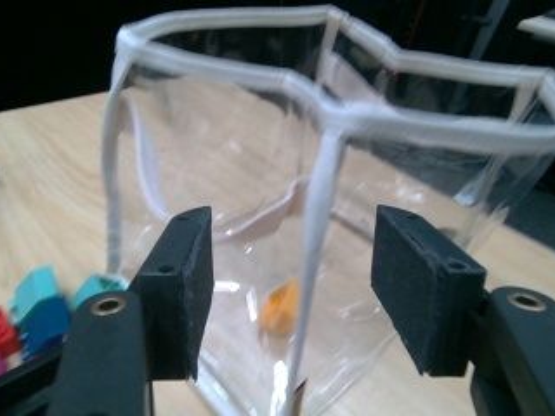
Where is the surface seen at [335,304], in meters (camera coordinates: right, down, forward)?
(0.052, 0.086, 0.341)

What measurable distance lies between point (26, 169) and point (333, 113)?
0.41 metres

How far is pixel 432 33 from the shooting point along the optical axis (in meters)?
1.83

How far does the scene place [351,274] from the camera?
1.219 feet

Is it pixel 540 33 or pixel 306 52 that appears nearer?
pixel 306 52

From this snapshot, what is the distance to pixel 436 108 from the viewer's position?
29.5 cm

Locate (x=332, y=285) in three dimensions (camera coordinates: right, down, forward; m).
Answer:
(0.051, 0.073, 0.357)

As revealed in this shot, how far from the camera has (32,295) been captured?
0.27m

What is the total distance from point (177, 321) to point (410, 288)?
49 millimetres

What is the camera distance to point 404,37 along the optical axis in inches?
76.78

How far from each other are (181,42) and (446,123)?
8.29 inches

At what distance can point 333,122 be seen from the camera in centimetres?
14.7

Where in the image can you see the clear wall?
(280,305)

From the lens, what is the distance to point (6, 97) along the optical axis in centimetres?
115.8

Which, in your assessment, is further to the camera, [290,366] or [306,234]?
[290,366]

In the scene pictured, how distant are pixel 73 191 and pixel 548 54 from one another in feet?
6.29

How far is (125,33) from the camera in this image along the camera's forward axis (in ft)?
0.65

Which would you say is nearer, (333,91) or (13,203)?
(333,91)
